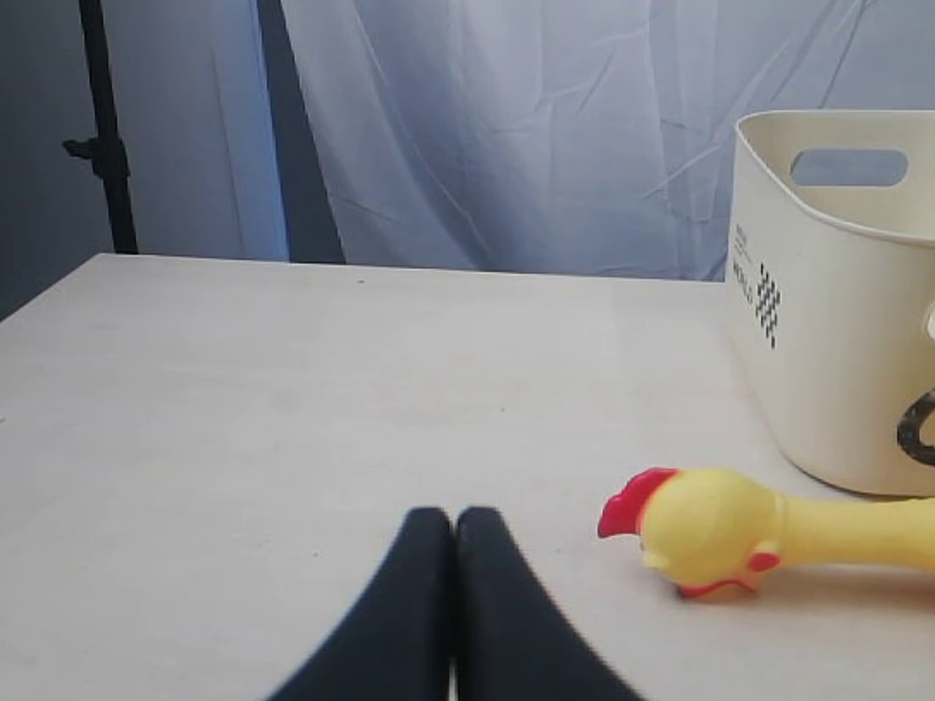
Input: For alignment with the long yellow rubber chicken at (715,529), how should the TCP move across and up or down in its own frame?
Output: 0.108 m to the right; 0.124 m down
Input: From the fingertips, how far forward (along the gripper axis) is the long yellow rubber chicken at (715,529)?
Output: about 0.200 m
